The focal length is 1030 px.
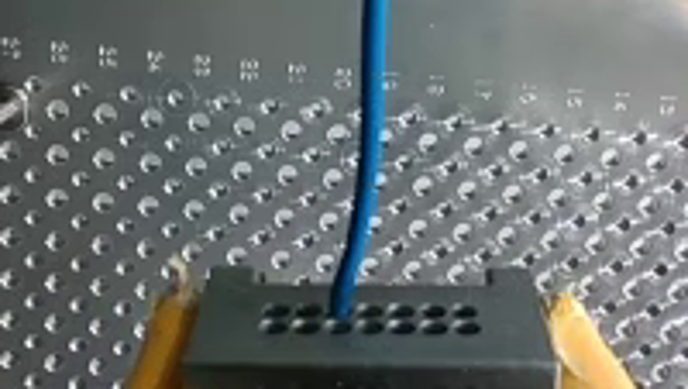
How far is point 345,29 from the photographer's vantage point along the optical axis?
1.419 feet

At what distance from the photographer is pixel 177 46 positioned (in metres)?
0.435

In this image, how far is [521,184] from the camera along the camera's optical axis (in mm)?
455

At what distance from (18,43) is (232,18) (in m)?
0.090

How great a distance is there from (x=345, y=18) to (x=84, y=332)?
0.613 feet

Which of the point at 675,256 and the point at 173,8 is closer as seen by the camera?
the point at 173,8

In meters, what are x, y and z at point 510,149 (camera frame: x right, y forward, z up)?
(0.073, 0.449, 0.019)

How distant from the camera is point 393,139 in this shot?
0.448m

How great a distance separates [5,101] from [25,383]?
13.7cm

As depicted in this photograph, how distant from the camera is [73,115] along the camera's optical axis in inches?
17.50

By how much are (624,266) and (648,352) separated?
0.046 m

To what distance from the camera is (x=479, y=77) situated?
17.29 inches

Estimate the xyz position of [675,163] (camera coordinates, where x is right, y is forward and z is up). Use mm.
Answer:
(145, 451, 14)

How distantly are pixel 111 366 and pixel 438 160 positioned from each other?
179 millimetres

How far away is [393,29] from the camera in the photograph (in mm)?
432

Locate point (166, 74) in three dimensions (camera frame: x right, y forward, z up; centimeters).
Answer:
(-7.5, 43.9, 5.1)

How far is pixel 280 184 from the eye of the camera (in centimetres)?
45.5

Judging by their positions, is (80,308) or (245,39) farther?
(80,308)

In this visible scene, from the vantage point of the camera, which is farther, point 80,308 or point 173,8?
point 80,308

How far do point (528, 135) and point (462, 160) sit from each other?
1.18 inches

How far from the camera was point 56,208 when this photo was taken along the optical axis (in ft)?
1.502
